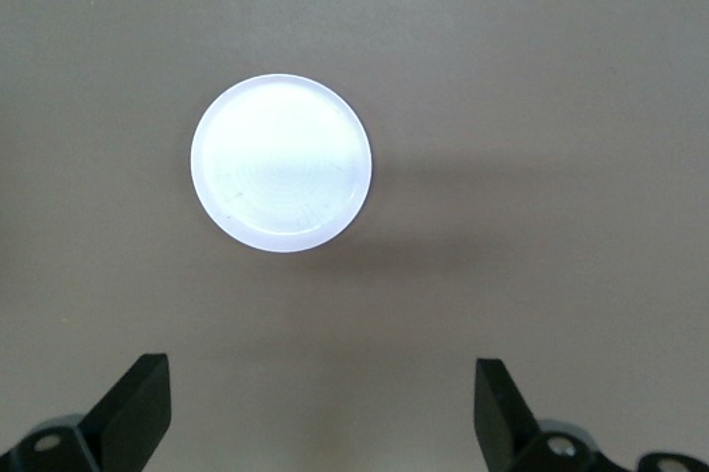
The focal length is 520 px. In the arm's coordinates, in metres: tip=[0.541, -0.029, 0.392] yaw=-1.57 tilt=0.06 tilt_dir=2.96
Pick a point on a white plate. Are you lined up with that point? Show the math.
White plate: at (281, 164)
Going straight down, the gripper lands at: (350, 175)
Gap right in the picture: about -0.072 m
Gap up in the picture: about 0.011 m
Picture right, in the arm's axes = (cos(yaw), sin(yaw)) = (cos(-1.57), sin(-1.57)) = (0.001, -1.000)
Picture up, in the arm's axes = (-sin(yaw), cos(yaw)) = (1.000, 0.001)
Move = gap right * picture right + gap up * picture up = -0.072 * (0.001, -1.000) + 0.011 * (1.000, 0.001) = (0.011, 0.072) m
Goal = tip + move = (0.541, -0.029) + (0.011, 0.072) = (0.552, 0.043) m
Length of the move = sqrt(0.011^2 + 0.072^2) = 0.073 m
Lined up (within 0.02 m)? 0.073 >= 0.02, so no
